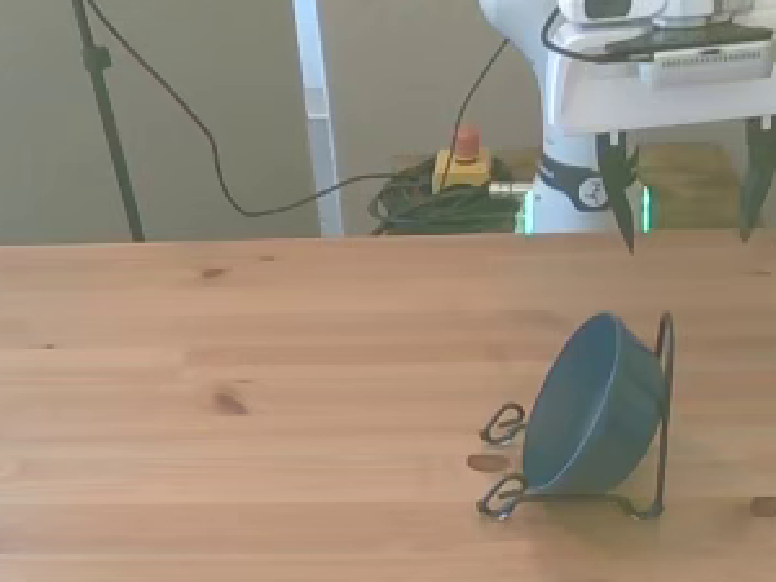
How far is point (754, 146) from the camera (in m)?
0.722
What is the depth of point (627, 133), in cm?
71.9
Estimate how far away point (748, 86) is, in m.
0.696
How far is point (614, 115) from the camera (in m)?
0.705
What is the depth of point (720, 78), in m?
0.694
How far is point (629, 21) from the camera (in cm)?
66.1
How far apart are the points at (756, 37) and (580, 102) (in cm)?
12.4
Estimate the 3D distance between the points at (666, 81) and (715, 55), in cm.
3.7
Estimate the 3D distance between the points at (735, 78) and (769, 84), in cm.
2.4
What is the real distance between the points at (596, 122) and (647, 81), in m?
0.044
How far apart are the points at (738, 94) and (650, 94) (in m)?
0.060
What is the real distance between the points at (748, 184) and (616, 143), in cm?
10.3
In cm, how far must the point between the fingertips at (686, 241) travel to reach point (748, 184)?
6.3
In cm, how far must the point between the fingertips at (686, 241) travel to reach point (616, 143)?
10.1
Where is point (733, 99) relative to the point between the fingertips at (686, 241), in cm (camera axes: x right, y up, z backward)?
1.6, 9.4, 6.8
